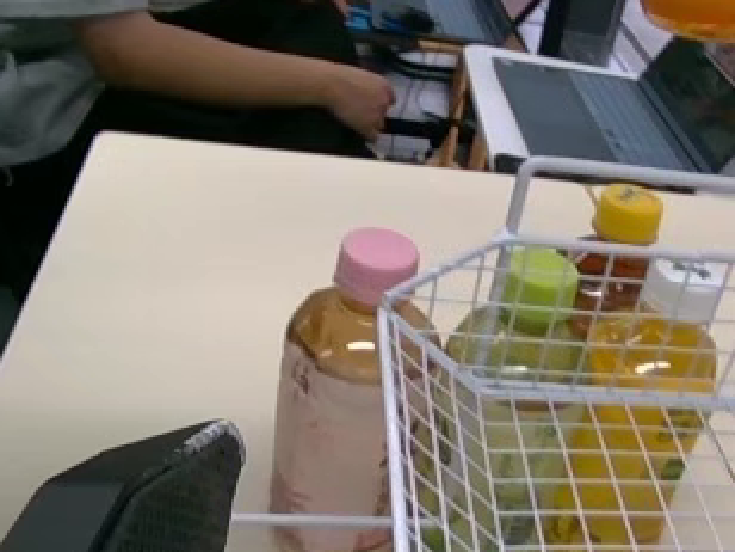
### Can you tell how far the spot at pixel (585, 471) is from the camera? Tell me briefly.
Relative to the camera, the spot at pixel (585, 471) sits at a depth of 0.35 meters.

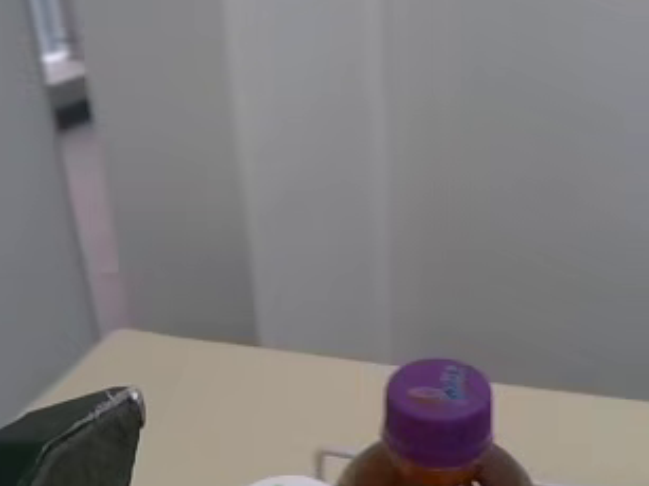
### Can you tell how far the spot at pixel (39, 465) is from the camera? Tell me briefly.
Relative to the camera, the spot at pixel (39, 465) sits at a depth of 0.07 meters.

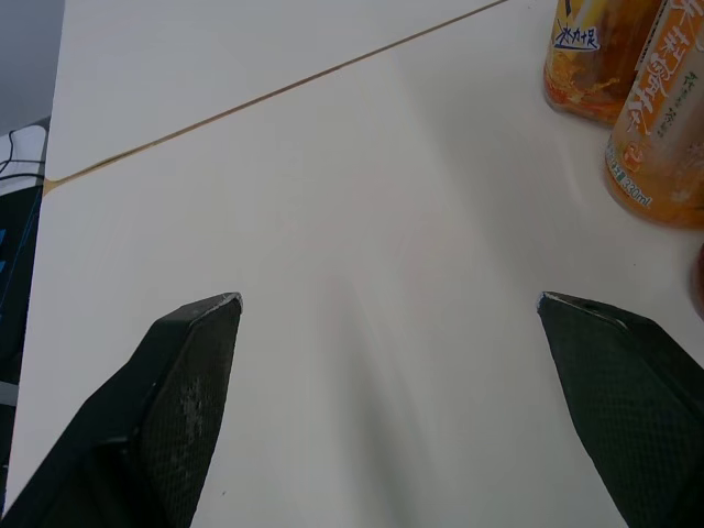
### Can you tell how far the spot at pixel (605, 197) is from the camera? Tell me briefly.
Relative to the camera, the spot at pixel (605, 197) sits at a depth of 0.19 meters.

